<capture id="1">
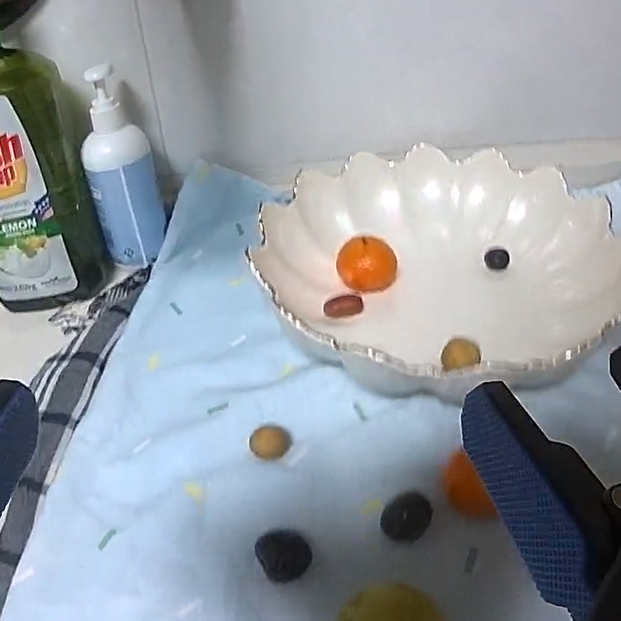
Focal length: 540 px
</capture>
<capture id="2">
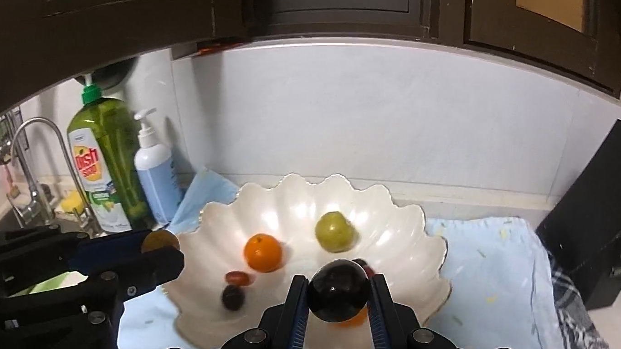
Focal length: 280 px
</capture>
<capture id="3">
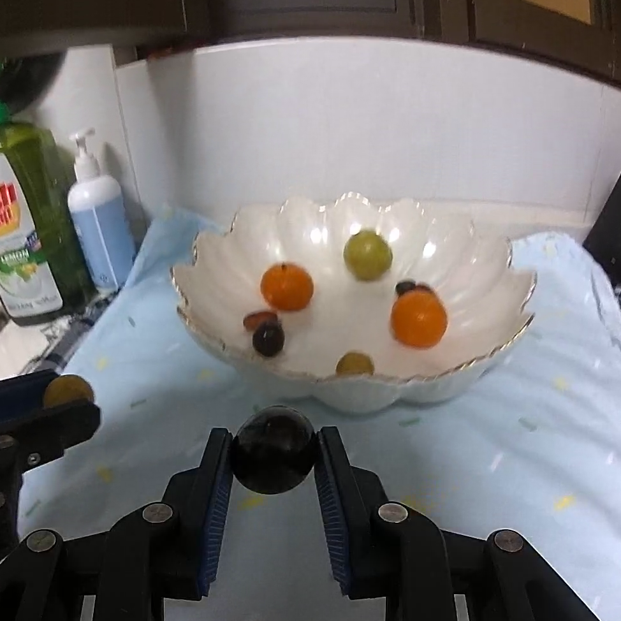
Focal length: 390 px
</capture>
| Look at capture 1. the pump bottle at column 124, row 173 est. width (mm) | 59 |
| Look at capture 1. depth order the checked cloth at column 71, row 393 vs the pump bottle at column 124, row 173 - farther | pump bottle |
